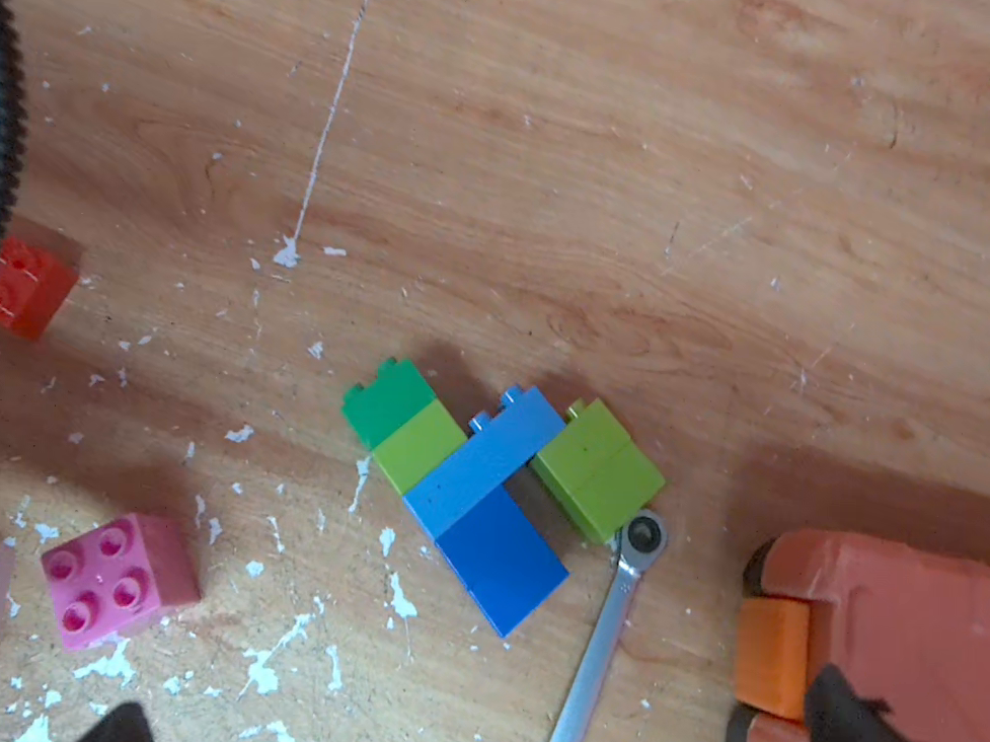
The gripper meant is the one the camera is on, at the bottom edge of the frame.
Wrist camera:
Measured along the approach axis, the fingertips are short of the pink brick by 107mm.
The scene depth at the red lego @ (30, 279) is 269mm.
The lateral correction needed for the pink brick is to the left.
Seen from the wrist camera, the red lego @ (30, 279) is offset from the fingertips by 183mm left.
